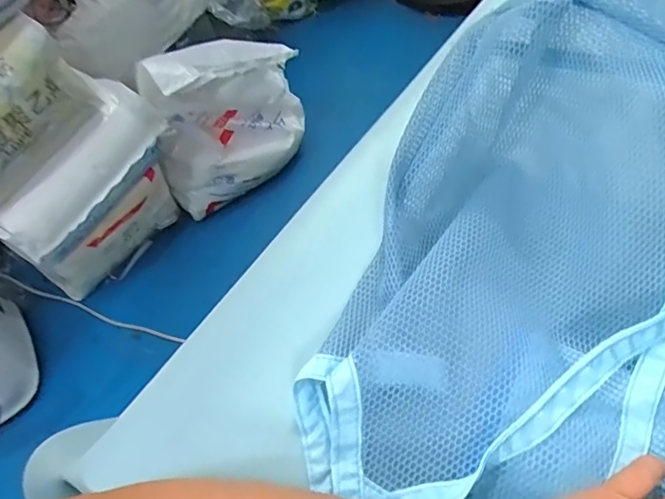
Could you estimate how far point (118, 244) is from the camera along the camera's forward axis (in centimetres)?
112.6

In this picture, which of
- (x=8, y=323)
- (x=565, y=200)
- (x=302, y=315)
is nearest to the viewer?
(x=565, y=200)

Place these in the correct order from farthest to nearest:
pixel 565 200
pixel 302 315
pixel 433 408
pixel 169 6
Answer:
pixel 169 6 > pixel 302 315 > pixel 565 200 > pixel 433 408

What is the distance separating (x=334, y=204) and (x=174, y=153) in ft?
2.66

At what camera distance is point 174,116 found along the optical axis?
1085 millimetres

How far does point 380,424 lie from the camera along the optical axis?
32.0 cm

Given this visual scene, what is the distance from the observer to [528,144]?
381 mm

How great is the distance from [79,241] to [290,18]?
3.213 ft

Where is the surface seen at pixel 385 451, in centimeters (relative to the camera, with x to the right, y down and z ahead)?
(3.2, 12.1, 31.8)

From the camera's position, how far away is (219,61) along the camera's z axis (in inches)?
42.76

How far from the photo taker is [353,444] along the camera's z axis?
31.6 cm

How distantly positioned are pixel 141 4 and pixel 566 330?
1077 mm

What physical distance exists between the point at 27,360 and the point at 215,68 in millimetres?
685

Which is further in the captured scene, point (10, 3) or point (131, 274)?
point (131, 274)

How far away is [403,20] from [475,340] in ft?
5.64

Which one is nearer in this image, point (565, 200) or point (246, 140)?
point (565, 200)

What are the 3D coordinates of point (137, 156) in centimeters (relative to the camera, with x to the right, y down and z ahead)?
(-37.7, -18.0, 102.7)

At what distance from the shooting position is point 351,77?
1854mm

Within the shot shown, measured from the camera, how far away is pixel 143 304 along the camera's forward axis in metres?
1.31

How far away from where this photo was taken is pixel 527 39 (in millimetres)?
368

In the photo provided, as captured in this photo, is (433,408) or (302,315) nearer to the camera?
(433,408)

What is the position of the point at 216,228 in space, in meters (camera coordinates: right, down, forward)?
(-0.303, -0.056, 1.391)

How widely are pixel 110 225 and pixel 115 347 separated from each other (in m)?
0.27
